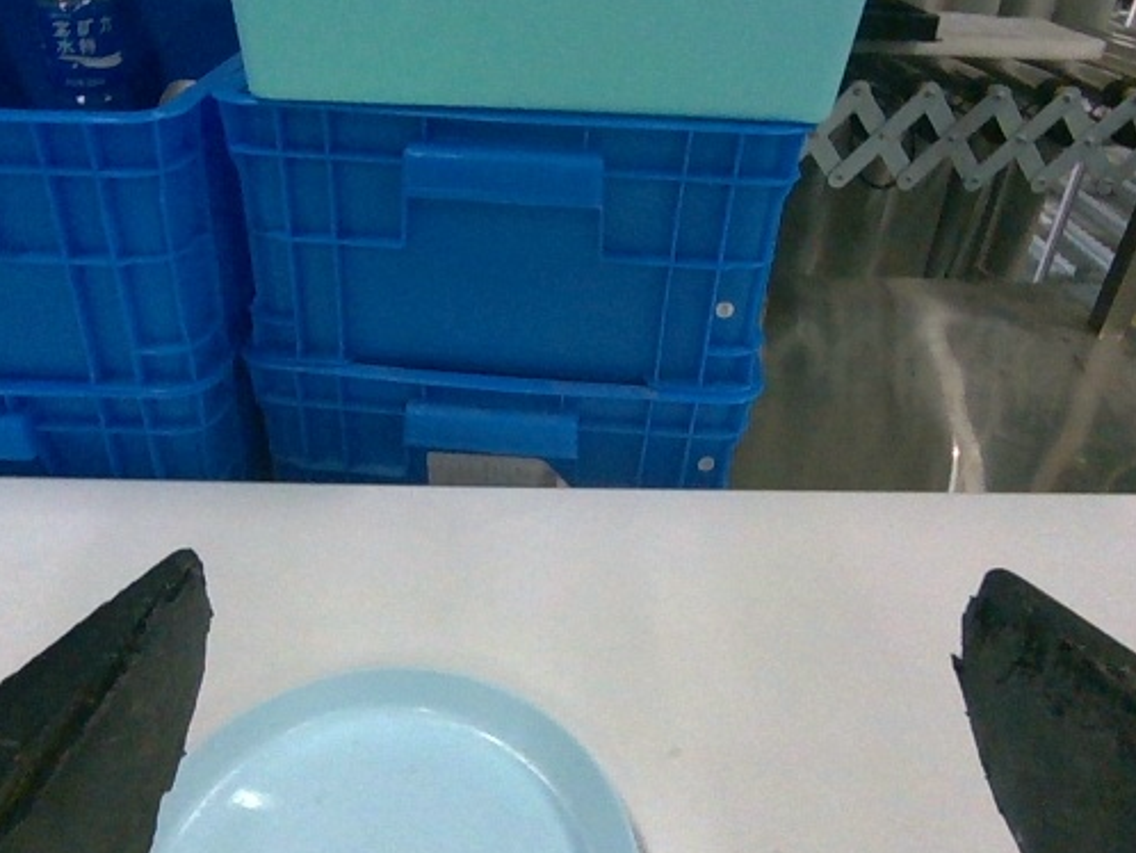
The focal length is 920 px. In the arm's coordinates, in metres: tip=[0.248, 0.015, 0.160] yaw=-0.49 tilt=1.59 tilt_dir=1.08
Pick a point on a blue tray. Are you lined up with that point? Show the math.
Blue tray: at (400, 806)
Going straight down, the gripper lands: below the picture
Offset right in the picture ~ -0.048 m
Offset up in the picture ~ 0.149 m
Picture right, in the arm's axes = (cos(yaw), sin(yaw)) = (cos(-0.49), sin(-0.49)) = (0.882, -0.471)
Picture up, in the arm's axes = (-sin(yaw), cos(yaw)) = (0.471, 0.882)
Move = offset right * picture right + offset up * picture up = -0.048 * (0.882, -0.471) + 0.149 * (0.471, 0.882) = (0.028, 0.154) m
Target = tip + move = (0.248, 0.015) + (0.028, 0.154) = (0.276, 0.169) m
Distance to move = sqrt(0.028**2 + 0.154**2) = 0.157 m
Lined up (within 0.02 m)? 0.157 >= 0.02, so no
